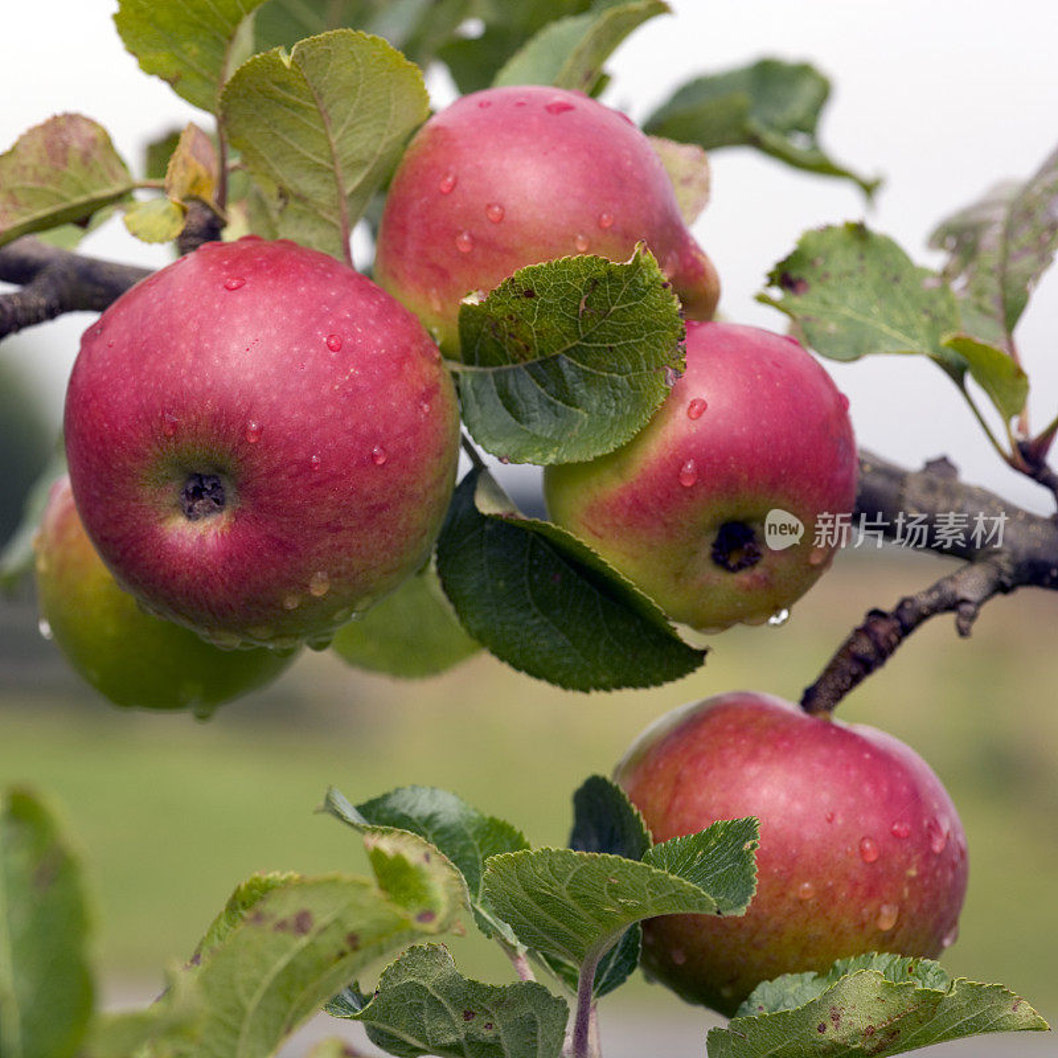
- Camera-to-green leaf at column 549, row 599 range? Answer in a sentence.
- It's roughly 37 centimetres from the lens.
- Give the depth of the ripe red apple at column 259, row 443 relative to the camera. Tell me briefly.
- Close to 33 centimetres.
- Estimate depth: the spot at pixel column 269, row 569. Tell me briefly.
- 34 centimetres, roughly.
- What's the camera depth reading for the spot at pixel column 413, row 460? Answer in a sentence.
- I'd estimate 34 centimetres.
- How much is the distance from the green leaf at column 549, row 599 to the spot at pixel column 853, row 877? Tell me briefly.
- Looks like 8 centimetres.
- Is the spot at pixel column 304, row 521 less than 53 centimetres from the camera? Return a boolean.
- true
- how about the spot at pixel column 853, row 877, is it farther than 50 centimetres from the camera
Return a boolean.
- false
